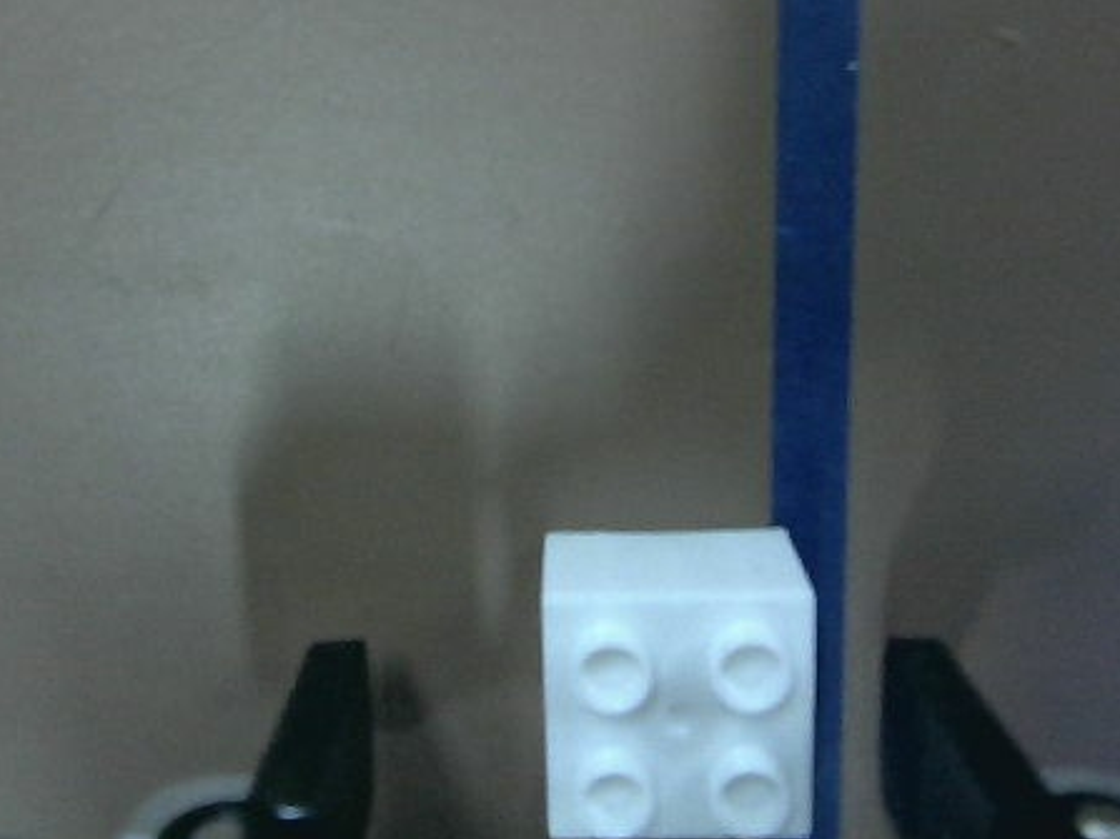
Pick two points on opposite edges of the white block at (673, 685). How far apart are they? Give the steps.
Real size ~ 3.3 cm
Endpoints: (544, 689), (812, 682)
Size in pixels = sqrt((812 - 544)**2 + (689 - 682)**2) = 268 px
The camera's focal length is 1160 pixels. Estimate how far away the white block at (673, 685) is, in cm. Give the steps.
Depth = focal length * real size / size in pixels = 1160 * 3.3 / 268 = 14.3 cm
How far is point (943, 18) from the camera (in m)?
0.15
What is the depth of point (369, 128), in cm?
15.0
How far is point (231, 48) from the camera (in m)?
0.15
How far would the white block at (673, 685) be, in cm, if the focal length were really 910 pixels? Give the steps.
Depth = focal length * real size / size in pixels = 910 * 3.3 / 268 = 11.2 cm
